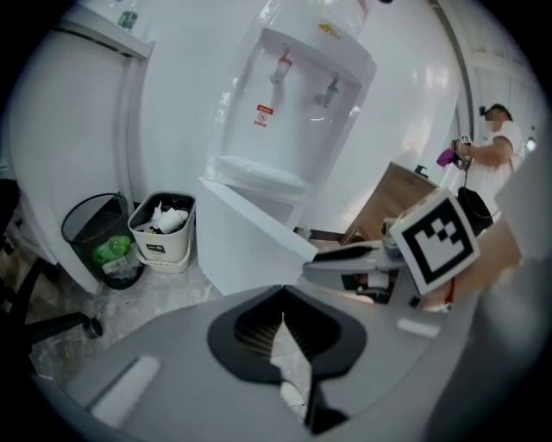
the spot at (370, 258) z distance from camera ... 123 millimeters
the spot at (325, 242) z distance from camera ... 973 millimeters
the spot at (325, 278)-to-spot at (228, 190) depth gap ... 115 millimeters
